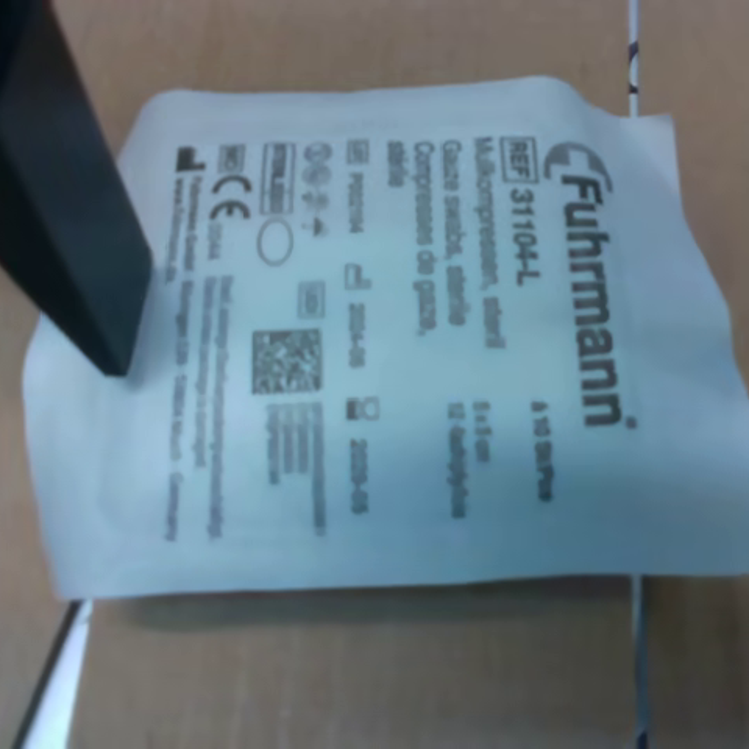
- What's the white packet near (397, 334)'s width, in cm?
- 8.7cm
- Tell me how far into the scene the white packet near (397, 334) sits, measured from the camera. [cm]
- 11.7cm
